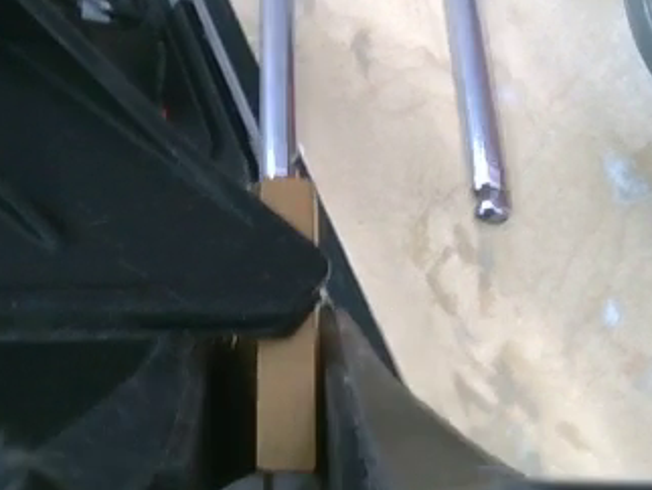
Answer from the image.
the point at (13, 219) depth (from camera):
10 centimeters
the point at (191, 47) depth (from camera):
53 centimeters
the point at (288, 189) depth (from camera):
13 centimeters
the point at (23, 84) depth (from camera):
11 centimeters
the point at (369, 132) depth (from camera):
39 centimeters
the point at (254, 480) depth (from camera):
11 centimeters
